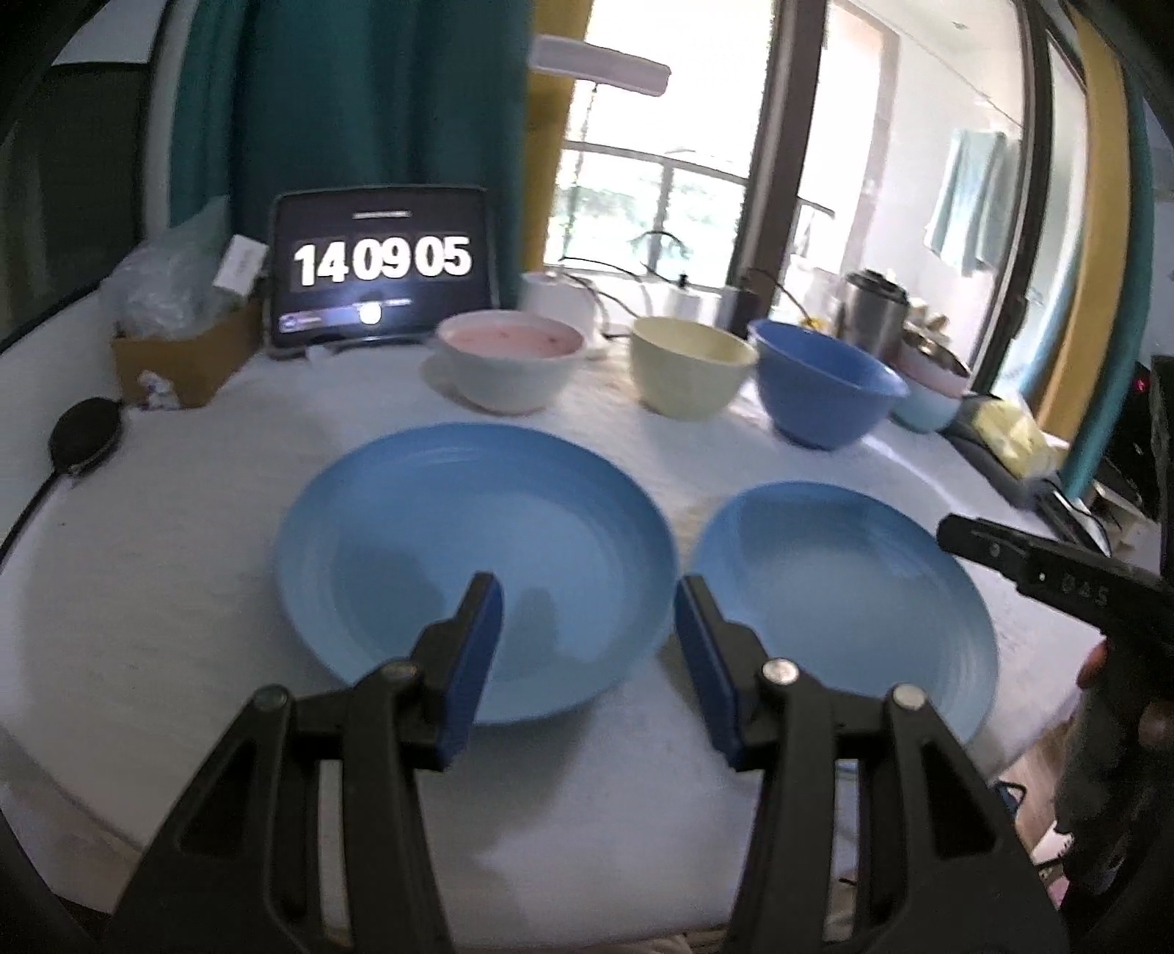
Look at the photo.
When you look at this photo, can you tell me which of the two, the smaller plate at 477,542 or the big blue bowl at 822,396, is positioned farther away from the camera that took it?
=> big blue bowl
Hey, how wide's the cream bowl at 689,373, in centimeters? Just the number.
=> 9.8
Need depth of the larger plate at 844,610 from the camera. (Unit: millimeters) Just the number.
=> 220
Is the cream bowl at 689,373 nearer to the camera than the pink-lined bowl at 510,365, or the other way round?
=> pink-lined bowl
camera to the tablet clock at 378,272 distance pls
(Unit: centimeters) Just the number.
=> 39.6
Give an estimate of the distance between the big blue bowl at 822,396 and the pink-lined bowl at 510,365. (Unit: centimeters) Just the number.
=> 24.4
